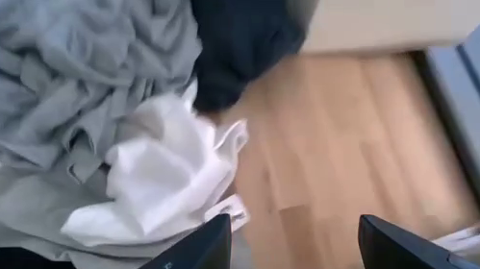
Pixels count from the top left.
Q: how much to nudge the hand left or right for the white garment at (171, 158)
(Unit: centimetres) Use a full sentence.
A: Centering the tool tip on the white garment at (171, 158) calls for a sideways translation of 10 cm left.
Q: How far would my fingertips travel in a straight line to get to the dark garment at (250, 33)? (Unit: centimetres) Use a full sentence.
A: Distance from the claw tips to the dark garment at (250, 33) is estimated at 31 cm.
Q: Along the gripper's pointing direction, would the grey garment at (66, 59) lie beyond a 30 cm advance?
A: No.
Q: Need to know: does aligning with the grey garment at (66, 59) require a leftward move of the jaws?
A: Yes.
Q: Do I correct left or right to get aligned with the paper tag? Use a full sentence.
A: With respect to the fingers, the paper tag is located on the left.
Q: For the tool to point directly at the grey garment at (66, 59), does it move up or down in the camera picture? Use a full sentence.
A: To point straight at the grey garment at (66, 59), the robot's hand shifts in its camera picture up.
Q: How far is the paper tag in front of your fingers, counting only the direction they point? (Unit: centimetres) Use a full sentence.
A: Along the tool axis, the paper tag sits beyond the tool tip by 21 cm.
Q: Given the gripper's current pointing direction, how far ahead of the fingertips is the white garment at (171, 158)? (Unit: centimetres) Use a full sentence.
A: The white garment at (171, 158) lies ahead of the gripper tips, along the gripper axis, by 18 cm.
